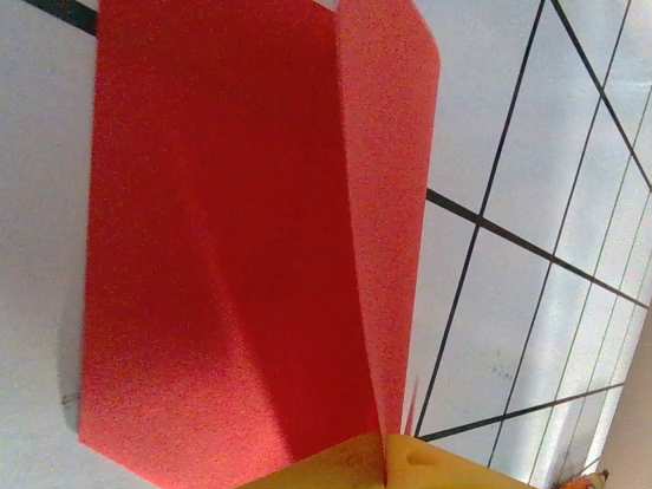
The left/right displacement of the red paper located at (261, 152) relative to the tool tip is 3 centimeters left.
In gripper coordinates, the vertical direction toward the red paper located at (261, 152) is up.
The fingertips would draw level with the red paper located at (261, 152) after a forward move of 4 centimeters.
